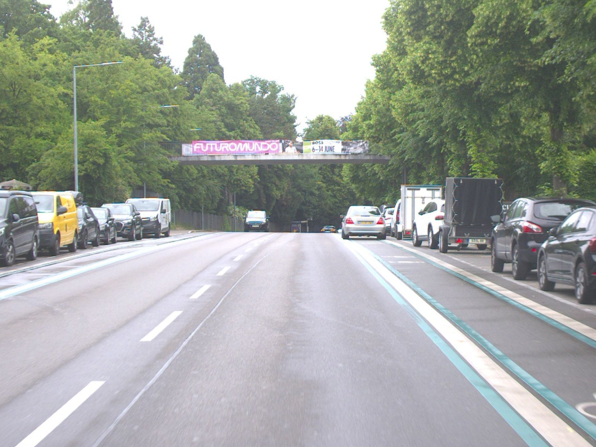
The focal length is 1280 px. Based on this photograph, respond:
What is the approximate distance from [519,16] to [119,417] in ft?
84.9

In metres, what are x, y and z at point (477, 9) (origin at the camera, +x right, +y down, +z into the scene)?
(4.88, -5.77, 34.81)

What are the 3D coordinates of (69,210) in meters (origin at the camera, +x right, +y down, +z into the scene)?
(-6.90, -0.39, 38.89)

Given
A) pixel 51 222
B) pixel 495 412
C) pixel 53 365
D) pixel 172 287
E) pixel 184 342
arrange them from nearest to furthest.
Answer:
pixel 495 412, pixel 53 365, pixel 184 342, pixel 172 287, pixel 51 222

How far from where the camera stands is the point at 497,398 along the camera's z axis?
32.2 ft

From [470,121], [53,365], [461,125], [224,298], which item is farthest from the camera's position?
[461,125]

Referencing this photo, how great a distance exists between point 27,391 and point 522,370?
14.2 ft

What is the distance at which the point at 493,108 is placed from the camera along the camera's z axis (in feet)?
172

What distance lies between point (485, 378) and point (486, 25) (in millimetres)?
23486

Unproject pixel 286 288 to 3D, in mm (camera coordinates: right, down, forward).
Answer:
(-194, 1070, 21382)

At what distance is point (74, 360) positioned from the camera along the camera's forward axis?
1233cm

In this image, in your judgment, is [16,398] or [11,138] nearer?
[16,398]

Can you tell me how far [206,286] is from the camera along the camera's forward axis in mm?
21749

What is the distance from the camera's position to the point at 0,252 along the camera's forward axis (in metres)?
31.7

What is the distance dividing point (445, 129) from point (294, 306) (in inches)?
1712

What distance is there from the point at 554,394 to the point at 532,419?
1.30m

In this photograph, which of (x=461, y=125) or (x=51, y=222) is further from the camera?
(x=461, y=125)

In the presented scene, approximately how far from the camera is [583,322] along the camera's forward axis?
15.8 m

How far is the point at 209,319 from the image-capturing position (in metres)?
15.9

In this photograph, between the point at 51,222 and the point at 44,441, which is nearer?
the point at 44,441

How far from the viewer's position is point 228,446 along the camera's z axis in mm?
7828

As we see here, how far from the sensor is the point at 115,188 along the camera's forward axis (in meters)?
76.9

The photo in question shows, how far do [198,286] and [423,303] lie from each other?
4804mm
